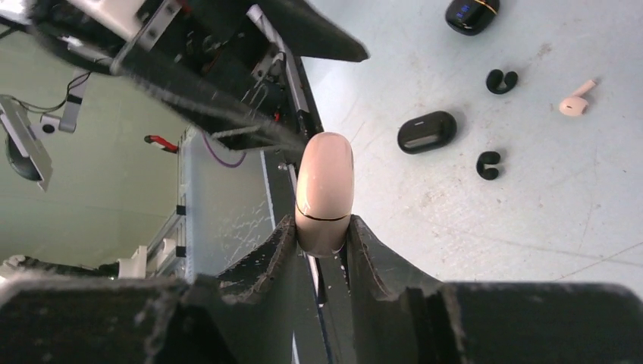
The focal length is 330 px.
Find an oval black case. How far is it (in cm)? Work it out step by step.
Position in the image: (427, 132)
Edge pixels: (398, 142), (455, 123)
Size in pixels = √((455 - 398)² + (142 - 123)²) = 60 px
Real size ≈ 6.3 cm
Depth = focal length × real size / size in pixels = 330 × 6.3 / 60 = 34.6 cm
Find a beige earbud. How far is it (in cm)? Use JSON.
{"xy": [575, 104], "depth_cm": 25.6}
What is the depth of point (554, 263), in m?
0.250
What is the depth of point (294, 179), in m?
0.535
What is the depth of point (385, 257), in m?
0.093
